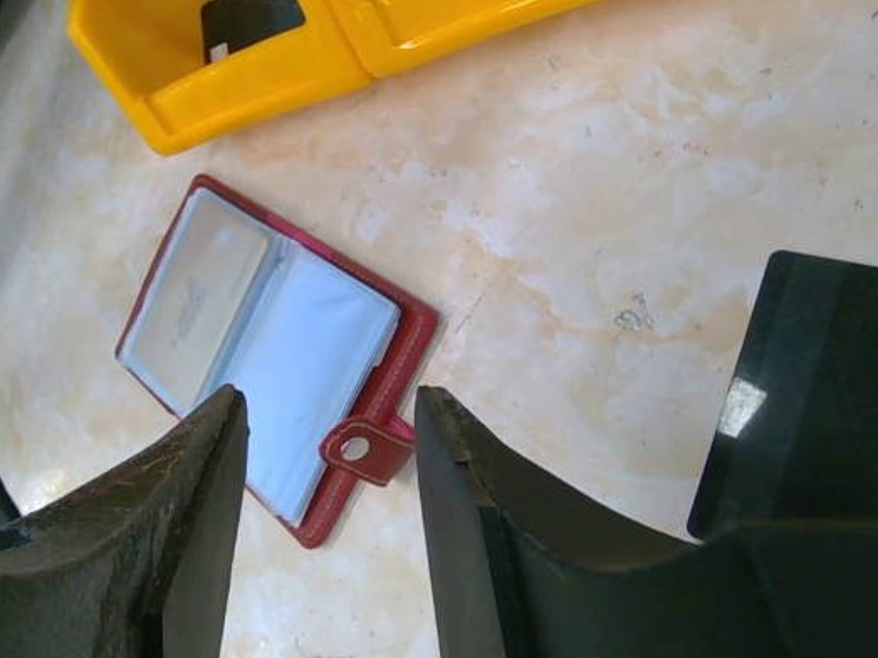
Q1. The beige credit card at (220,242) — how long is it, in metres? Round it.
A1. Approx. 0.09 m

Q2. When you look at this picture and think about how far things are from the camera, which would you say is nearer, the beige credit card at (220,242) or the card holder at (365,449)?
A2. The card holder

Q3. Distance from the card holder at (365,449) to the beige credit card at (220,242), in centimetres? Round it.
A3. Approx. 13 cm

